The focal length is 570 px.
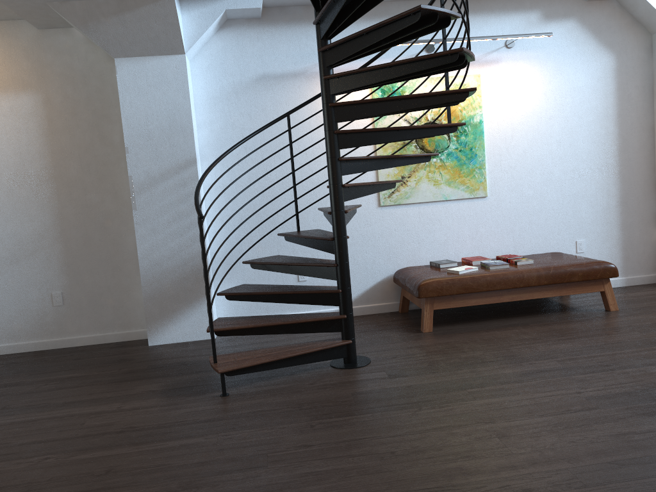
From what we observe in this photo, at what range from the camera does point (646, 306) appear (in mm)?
5050

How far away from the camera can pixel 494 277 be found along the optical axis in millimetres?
4828

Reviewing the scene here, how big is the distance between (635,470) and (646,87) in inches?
184

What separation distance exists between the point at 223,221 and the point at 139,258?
84cm

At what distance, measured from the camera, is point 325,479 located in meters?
2.52

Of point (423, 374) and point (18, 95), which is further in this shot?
point (18, 95)

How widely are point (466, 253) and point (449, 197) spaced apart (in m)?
0.59

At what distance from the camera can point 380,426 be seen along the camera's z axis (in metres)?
3.03

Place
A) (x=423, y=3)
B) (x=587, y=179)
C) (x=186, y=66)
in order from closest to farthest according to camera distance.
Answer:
(x=186, y=66), (x=423, y=3), (x=587, y=179)

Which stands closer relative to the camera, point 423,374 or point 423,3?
point 423,374

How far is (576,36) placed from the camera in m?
5.65

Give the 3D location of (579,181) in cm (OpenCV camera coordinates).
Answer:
(256, -66, 579)

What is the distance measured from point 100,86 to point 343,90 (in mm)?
2569

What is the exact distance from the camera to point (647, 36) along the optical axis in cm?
573

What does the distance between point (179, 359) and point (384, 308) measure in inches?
82.1

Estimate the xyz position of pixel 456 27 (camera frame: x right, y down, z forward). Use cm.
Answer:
(124, -212, 550)

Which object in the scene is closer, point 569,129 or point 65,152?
point 65,152

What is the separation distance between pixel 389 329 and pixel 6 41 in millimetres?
4248

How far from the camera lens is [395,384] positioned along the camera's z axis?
11.9 feet

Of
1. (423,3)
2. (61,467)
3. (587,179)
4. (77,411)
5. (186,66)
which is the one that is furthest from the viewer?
(587,179)

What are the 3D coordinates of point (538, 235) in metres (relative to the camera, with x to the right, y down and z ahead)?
(2.15, -0.11, 5.79)

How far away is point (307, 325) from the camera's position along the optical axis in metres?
4.07

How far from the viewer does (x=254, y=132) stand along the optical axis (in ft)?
15.4
